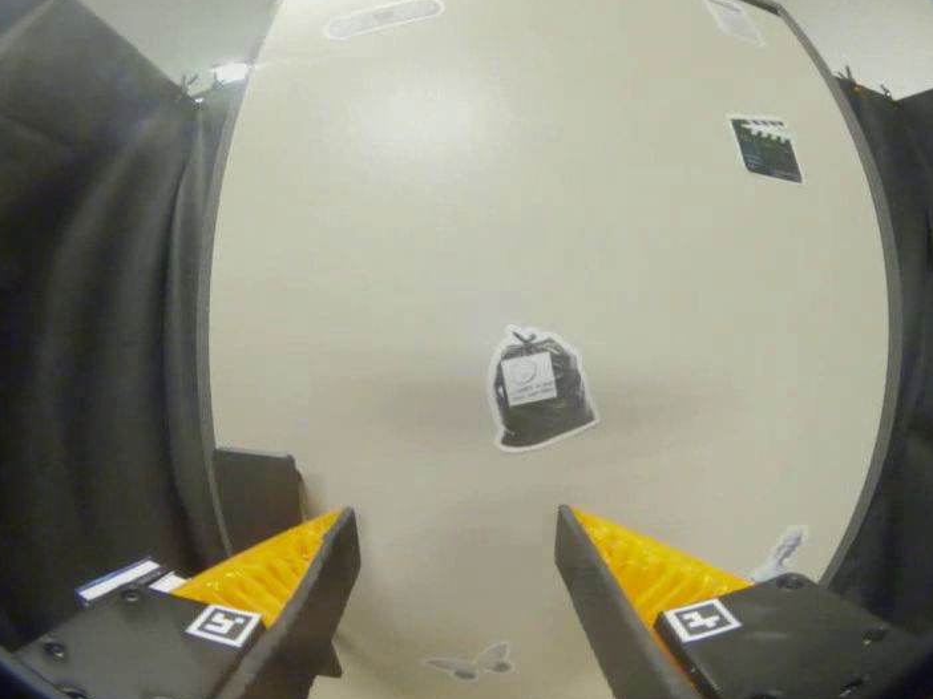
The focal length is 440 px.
From the image, the width of the dark bag-shaped sticker near <542, 404> is estimated at 1.7 inches.
The faint butterfly sticker near <448, 666> lies at roughly 7.3 inches from the camera.
In camera coordinates, the small dark rectangular sticker near <760, 132> has a depth of 7.8 inches.
